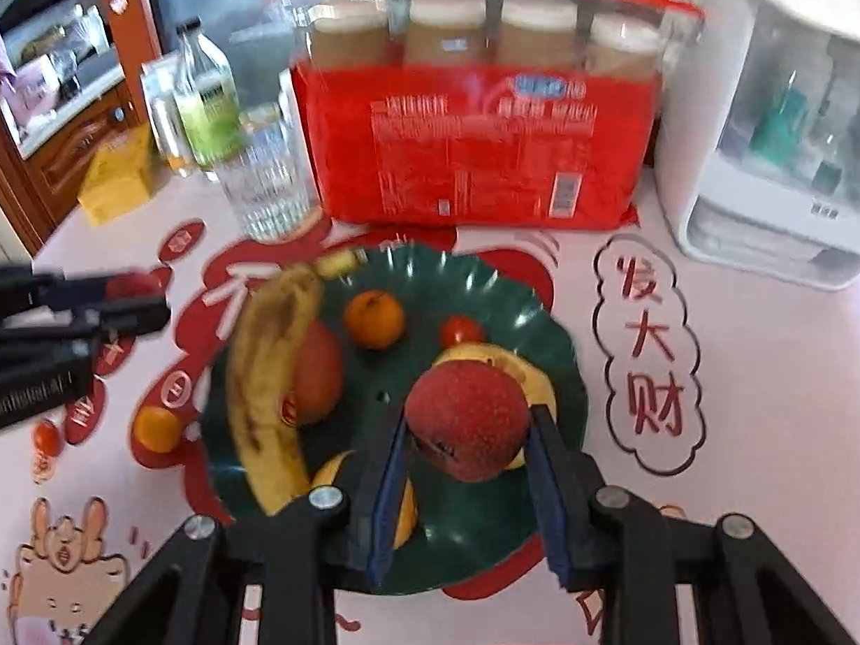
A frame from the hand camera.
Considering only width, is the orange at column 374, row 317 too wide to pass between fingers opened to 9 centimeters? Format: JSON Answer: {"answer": false}
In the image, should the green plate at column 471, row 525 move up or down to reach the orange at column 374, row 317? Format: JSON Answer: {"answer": "up"}
